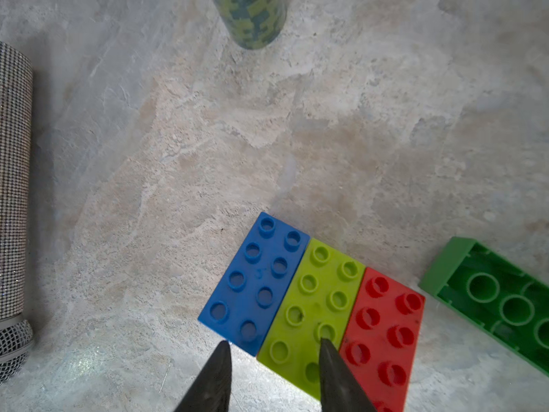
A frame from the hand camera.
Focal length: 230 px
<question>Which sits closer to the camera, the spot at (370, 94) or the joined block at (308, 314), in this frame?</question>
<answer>The joined block at (308, 314).</answer>
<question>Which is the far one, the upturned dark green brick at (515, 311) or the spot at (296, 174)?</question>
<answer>The spot at (296, 174).</answer>
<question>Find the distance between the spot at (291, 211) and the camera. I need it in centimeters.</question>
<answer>Approximately 15.3 centimetres.</answer>
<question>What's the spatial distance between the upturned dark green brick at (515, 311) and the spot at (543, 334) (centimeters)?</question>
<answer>Approximately 1.4 centimetres.</answer>
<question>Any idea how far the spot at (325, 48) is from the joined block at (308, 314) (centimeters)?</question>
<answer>Approximately 15.1 centimetres.</answer>
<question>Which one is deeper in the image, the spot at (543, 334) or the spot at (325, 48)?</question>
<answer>The spot at (325, 48).</answer>
